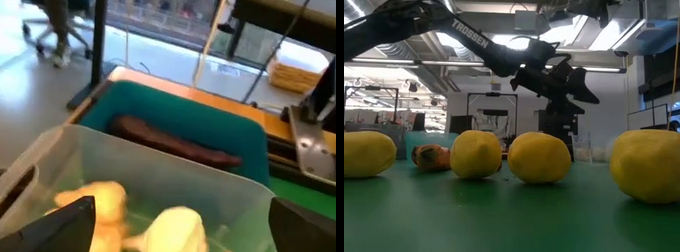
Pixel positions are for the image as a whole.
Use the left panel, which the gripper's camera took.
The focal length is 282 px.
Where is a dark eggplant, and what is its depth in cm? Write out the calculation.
Position in the image: (174, 143)
Opposite edges: (113, 122), (238, 164)
Size in the image = sqrt((238 - 113)^2 + (164 - 122)^2) = 132 px
Physical size ≈ 15.2 cm
Depth = focal length * physical size / size in the image = 282 * 15.2 / 132 = 32.5 cm
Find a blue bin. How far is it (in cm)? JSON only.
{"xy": [178, 110], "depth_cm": 32.9}
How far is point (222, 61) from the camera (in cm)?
278.6
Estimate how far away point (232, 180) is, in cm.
23.4
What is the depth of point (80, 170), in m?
0.26
